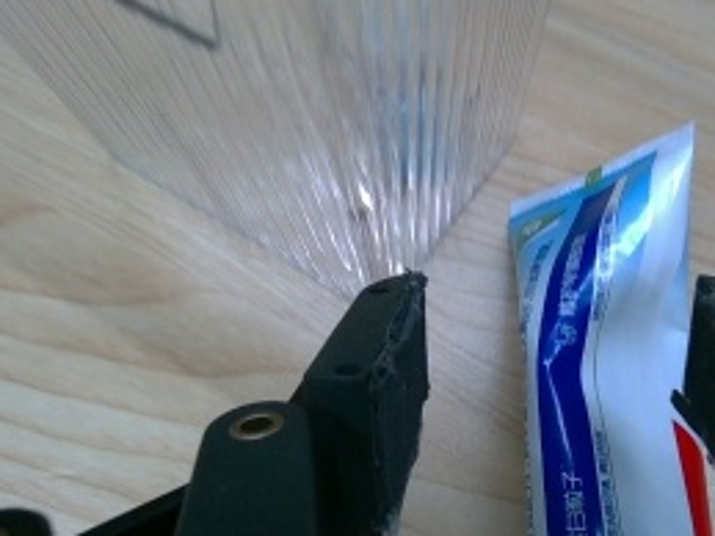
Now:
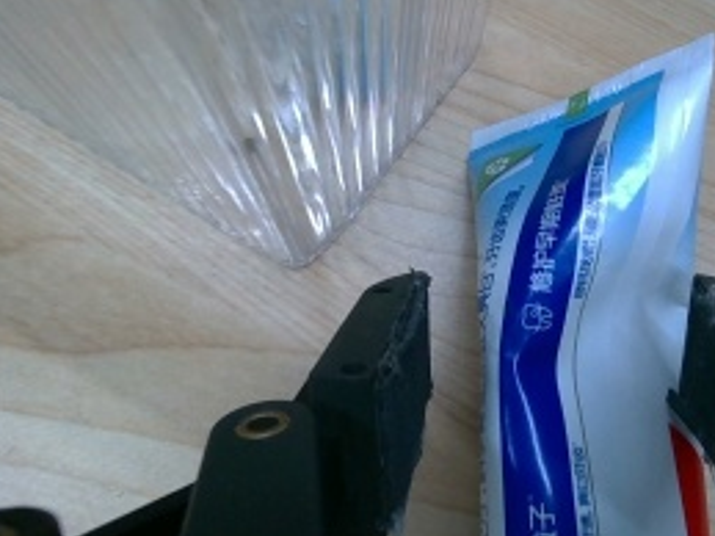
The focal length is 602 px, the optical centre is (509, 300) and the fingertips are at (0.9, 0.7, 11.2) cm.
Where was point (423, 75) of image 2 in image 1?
[473, 161]
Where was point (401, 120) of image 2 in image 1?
[457, 195]
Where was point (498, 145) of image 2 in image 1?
[532, 211]
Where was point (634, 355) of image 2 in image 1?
[643, 367]
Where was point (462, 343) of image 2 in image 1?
[508, 368]
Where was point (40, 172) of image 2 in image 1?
[186, 242]
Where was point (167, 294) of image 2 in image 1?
[278, 331]
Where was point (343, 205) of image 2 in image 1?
[413, 261]
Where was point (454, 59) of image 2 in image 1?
[496, 147]
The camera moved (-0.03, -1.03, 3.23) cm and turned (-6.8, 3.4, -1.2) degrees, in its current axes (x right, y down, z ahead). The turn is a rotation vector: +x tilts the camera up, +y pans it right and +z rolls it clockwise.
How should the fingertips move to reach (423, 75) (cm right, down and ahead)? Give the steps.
Match in image 1: (473, 161)
Lens distortion: small
Without the rotation = (473, 161) rotated by (6.8, -3.4, 1.2) degrees = (439, 81)
Disparity in x = 439 - 423 = 16 px
Pixels from centre = 439 - 509 = -70 px
Depth = (focal length · move right - pixels from centre · move ahead) / disparity = (602 · (-0.03) - (-70) · 3.23) / 16 = (-18.06 - (-226.1)) / 16 = 208.04 / 16 = 13.0 cm
Right of the camera = (x - centre x) · depth / focal length = (423 - 509) · 13.0 / 602 = -1.9 cm
Down from the camera = (y - centre y) · depth / focal length = (75 - 300) · 13.0 / 602 = -4.9 cm
Offset = (right, down, depth) - fingertips = (-1.9, -4.9, 13.0) - (0.9, 0.7, 11.2) = (-2.8, -5.6, 1.8) cm
Is that point where the fingertips would close? no
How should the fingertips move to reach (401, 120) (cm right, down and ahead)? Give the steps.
Match in image 1: (457, 195)
Lens distortion: small
Without the rotation = (457, 195) rotated by (6.8, -3.4, 1.2) degrees = (422, 117)
Disparity in x = 422 - 401 = 21 px
Pixels from centre = 422 - 509 = -87 px
Depth = (focal length · move right - pixels from centre · move ahead) / disparity = (602 · (-0.03) - (-87) · 3.23) / 21 = (-18.06 - (-281.01)) / 21 = 262.95 / 21 = 12.5 cm
Right of the camera = (x - centre x) · depth / focal length = (401 - 509) · 12.5 / 602 = -2.2 cm
Down from the camera = (y - centre y) · depth / focal length = (120 - 300) · 12.5 / 602 = -3.7 cm
Offset = (right, down, depth) - fingertips = (-2.2, -3.7, 12.5) - (0.9, 0.7, 11.2) = (-3.1, -4.4, 1.3) cm
Is that point where the fingertips would close? no
